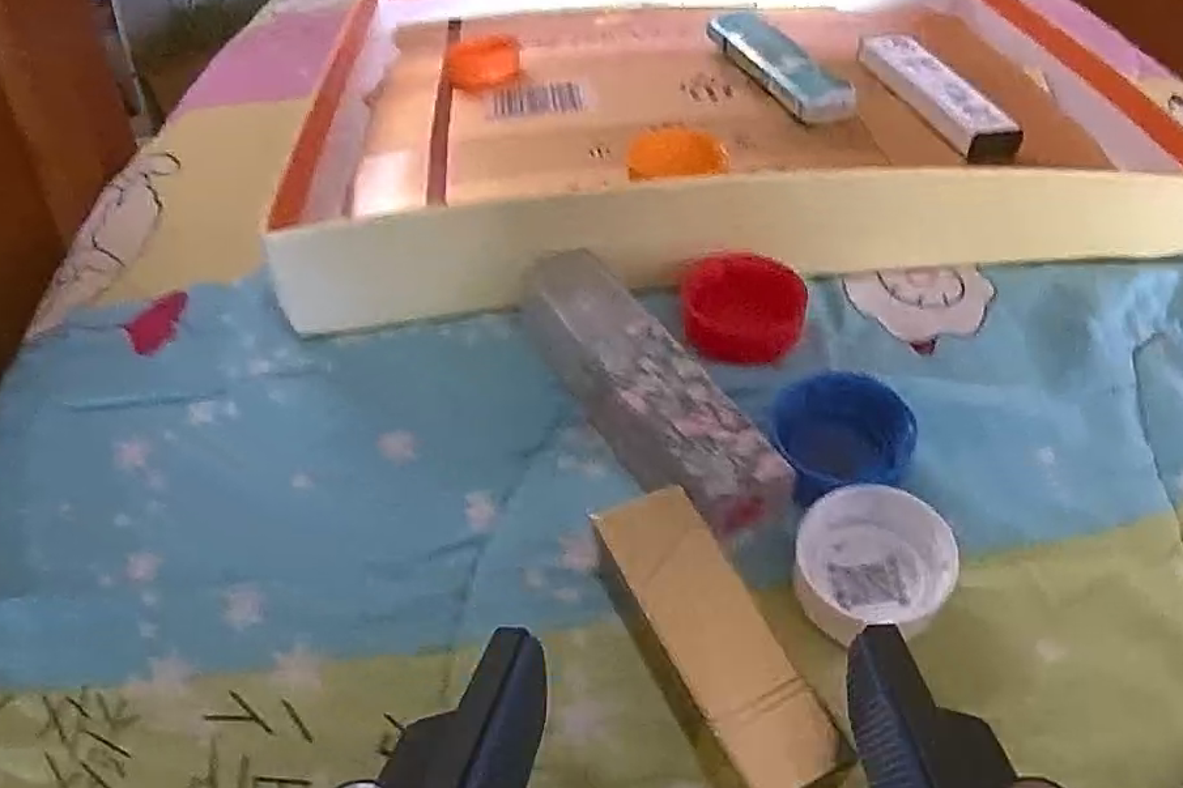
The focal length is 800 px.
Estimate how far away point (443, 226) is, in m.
0.17
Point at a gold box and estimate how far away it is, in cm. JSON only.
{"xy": [723, 610], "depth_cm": 13.0}
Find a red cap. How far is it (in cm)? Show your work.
Pixel: (741, 306)
Edges: (680, 309), (807, 309)
Apparent size = 807 - 680 = 127 px
Real size ≈ 3.1 cm
Distance from the camera = focal length × real size / apparent size = 800 × 3.1 / 127 = 19.5 cm
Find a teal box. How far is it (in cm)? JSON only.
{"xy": [783, 68], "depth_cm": 27.2}
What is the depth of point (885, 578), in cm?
14.4
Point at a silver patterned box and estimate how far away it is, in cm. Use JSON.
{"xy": [652, 394], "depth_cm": 15.9}
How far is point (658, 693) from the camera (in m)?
0.14
